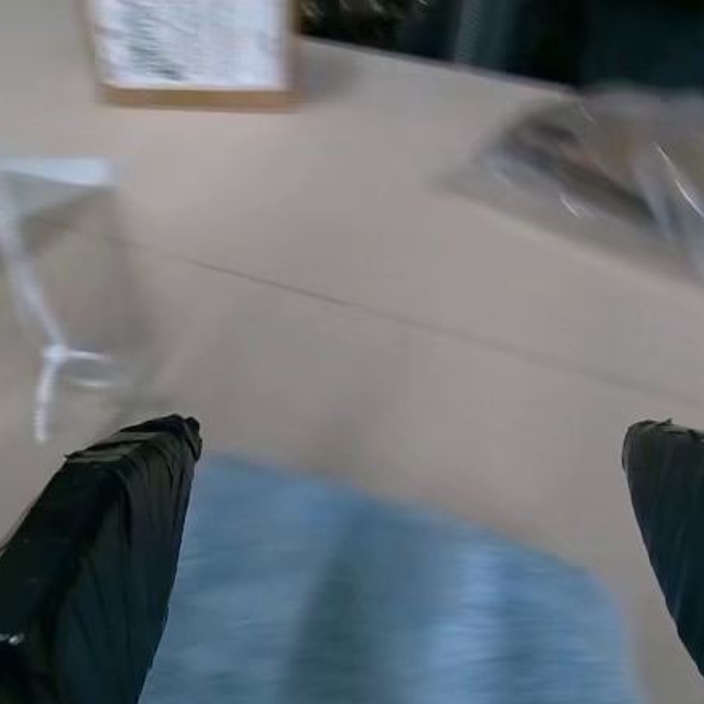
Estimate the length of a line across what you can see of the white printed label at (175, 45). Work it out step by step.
Real size ≈ 12.8 cm
Endpoints: (97, 45), (285, 45)
Size in pixels = 285 − 97 = 188 px
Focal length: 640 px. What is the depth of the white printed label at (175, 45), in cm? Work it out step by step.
Depth = focal length × real size / size in pixels = 640 × 12.8 / 188 = 43.6 cm
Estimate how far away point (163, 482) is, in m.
0.085
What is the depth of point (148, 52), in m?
0.434
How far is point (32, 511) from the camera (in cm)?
6.6
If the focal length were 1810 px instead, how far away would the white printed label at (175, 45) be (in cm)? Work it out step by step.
Depth = focal length × real size / size in pixels = 1810 × 12.8 / 188 = 123.2 cm
